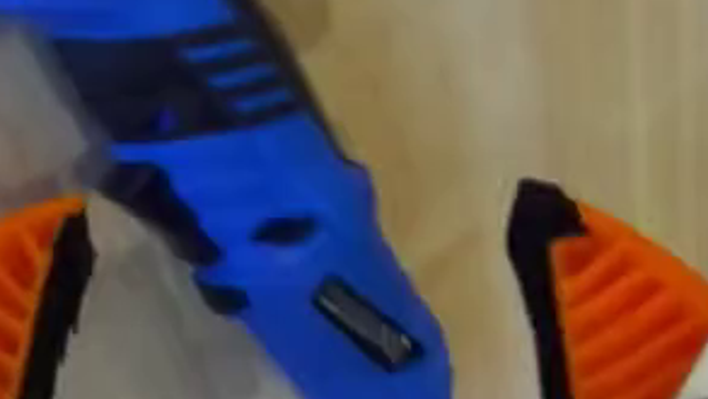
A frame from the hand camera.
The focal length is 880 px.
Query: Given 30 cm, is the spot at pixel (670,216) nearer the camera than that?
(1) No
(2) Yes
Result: (1)
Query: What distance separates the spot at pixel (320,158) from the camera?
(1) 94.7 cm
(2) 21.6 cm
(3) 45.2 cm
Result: (2)
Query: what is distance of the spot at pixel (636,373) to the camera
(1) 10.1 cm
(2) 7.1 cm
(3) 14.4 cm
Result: (3)
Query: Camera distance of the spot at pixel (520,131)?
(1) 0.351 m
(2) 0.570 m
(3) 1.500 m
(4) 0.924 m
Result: (1)
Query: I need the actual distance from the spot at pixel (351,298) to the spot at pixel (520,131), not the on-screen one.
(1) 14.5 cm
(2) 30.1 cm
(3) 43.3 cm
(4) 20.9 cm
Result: (1)
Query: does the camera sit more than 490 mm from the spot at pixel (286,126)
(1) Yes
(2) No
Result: (2)
